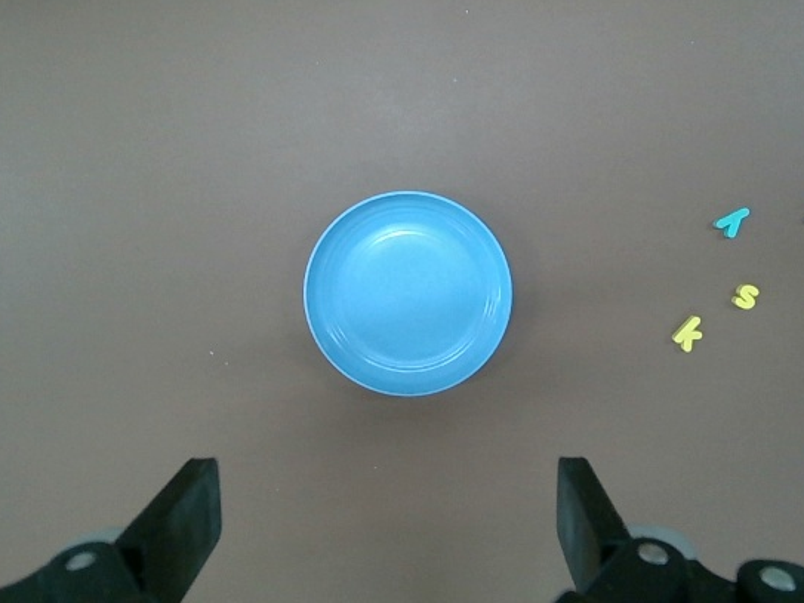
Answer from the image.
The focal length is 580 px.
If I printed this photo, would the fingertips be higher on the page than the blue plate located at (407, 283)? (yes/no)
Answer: No.
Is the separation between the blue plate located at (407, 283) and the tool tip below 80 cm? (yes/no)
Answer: Yes.
